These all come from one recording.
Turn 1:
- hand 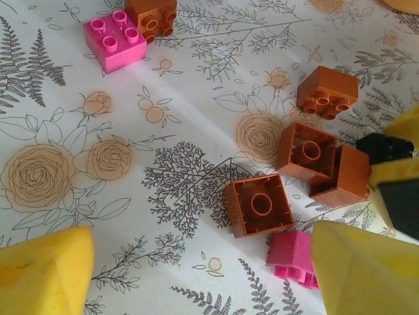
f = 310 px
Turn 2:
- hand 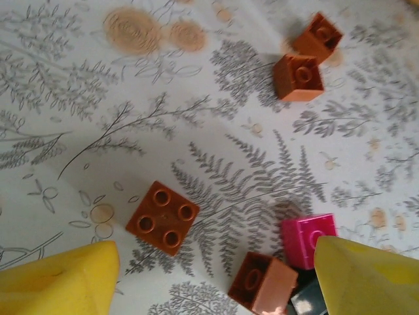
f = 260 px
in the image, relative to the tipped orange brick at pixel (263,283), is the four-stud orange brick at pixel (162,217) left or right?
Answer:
Left
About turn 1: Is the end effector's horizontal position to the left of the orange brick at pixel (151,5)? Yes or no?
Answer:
No
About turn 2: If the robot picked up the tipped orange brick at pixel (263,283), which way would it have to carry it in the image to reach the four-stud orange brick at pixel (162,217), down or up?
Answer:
Up
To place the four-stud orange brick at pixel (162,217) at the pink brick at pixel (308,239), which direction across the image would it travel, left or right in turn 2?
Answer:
Right
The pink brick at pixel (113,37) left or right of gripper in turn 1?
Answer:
Left
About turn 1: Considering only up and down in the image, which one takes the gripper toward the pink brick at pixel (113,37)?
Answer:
Up
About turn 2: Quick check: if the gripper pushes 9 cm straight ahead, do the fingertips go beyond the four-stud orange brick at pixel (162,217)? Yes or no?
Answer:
Yes
